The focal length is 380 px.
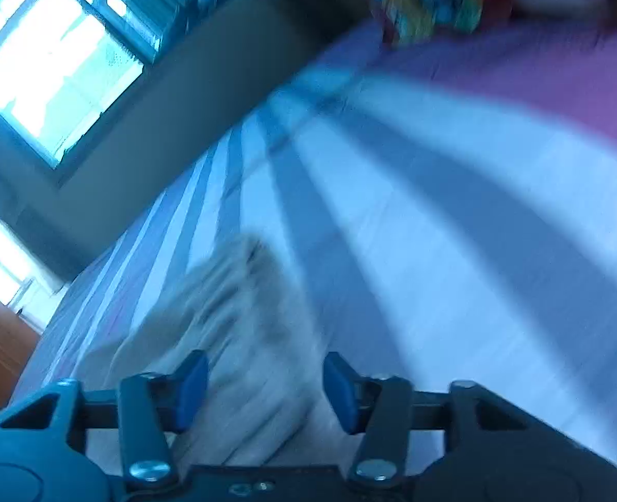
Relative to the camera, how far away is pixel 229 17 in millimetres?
1595

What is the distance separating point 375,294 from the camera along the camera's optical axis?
233 millimetres

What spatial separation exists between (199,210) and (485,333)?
58.4 cm

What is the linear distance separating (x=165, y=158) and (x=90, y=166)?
1.354 ft

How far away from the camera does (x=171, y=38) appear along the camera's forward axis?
1.70m

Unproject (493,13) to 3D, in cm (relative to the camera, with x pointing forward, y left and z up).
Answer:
(38.1, -24.3, 30.2)

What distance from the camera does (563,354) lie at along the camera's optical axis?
131 mm

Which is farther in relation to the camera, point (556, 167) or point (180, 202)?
point (180, 202)

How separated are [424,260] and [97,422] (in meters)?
0.20

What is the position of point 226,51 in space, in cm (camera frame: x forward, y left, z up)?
(165.4, 37.4, 96.9)

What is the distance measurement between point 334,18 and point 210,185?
51.27 inches

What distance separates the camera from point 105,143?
1.71 m

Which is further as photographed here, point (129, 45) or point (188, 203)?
point (129, 45)

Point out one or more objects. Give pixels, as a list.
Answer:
- pants (234,322)

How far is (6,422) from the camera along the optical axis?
0.06 meters

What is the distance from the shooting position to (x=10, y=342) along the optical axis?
1940 millimetres

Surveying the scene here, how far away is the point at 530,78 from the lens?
11.07 inches
